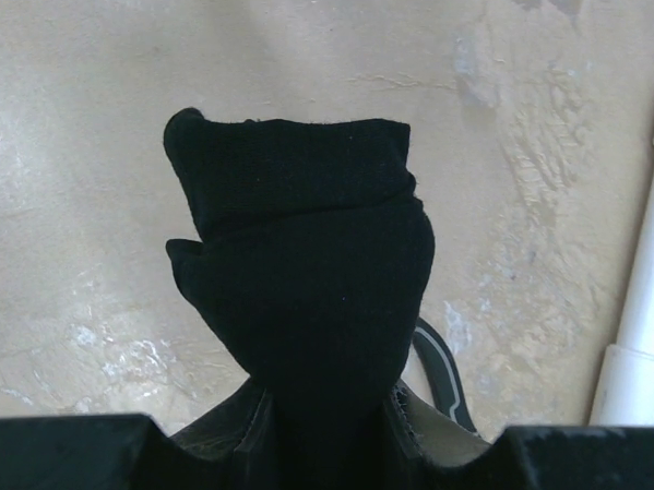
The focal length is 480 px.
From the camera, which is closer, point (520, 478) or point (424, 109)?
point (520, 478)

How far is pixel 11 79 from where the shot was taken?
0.23 metres

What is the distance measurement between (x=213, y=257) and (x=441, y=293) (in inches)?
7.75

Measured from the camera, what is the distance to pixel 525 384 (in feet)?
0.95

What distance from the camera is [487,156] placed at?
277 millimetres

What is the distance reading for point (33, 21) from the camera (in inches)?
9.21

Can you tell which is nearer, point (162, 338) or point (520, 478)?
point (520, 478)

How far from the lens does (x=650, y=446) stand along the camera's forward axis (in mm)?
32

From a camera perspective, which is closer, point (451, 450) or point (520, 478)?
point (520, 478)

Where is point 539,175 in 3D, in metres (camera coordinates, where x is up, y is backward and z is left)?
(0.042, -0.283, -0.129)

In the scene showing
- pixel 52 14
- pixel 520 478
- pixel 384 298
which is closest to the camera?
pixel 520 478

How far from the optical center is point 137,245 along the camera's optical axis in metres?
0.25

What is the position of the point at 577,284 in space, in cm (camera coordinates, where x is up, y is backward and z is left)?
(-2.5, -29.1, -15.6)

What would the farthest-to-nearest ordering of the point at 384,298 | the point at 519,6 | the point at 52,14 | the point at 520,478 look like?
the point at 519,6
the point at 52,14
the point at 384,298
the point at 520,478

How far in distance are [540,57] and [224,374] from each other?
260 mm

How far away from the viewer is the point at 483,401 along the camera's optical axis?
11.21 inches

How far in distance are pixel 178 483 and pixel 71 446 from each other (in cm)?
1.4

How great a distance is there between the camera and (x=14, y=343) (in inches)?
9.44

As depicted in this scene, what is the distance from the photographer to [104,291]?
0.25 meters

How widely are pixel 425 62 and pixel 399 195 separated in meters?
0.19

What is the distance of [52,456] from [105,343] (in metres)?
0.24

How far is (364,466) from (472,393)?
0.646 feet

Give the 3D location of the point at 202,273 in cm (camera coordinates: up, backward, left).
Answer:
(-0.6, -10.7, 2.8)
